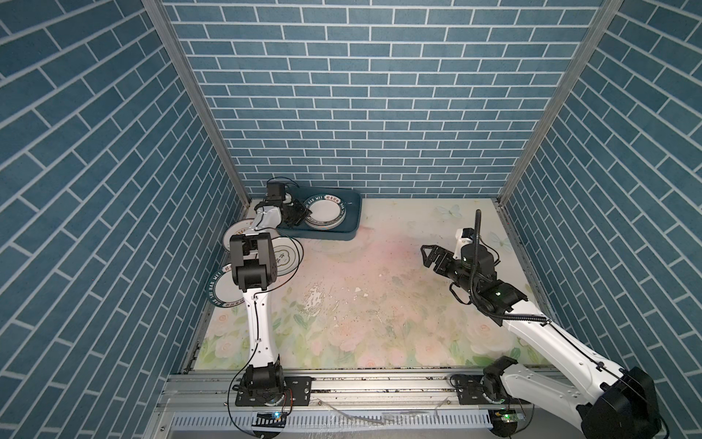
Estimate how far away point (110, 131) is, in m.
0.604
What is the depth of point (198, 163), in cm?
94.2
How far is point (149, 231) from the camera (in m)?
0.710
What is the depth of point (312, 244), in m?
1.088
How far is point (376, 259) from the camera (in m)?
1.050
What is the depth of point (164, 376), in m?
0.768
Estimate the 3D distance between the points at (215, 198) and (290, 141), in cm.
36.3
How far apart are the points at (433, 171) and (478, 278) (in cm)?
66.8
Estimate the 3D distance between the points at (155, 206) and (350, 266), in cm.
62.8
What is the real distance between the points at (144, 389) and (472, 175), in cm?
131.6
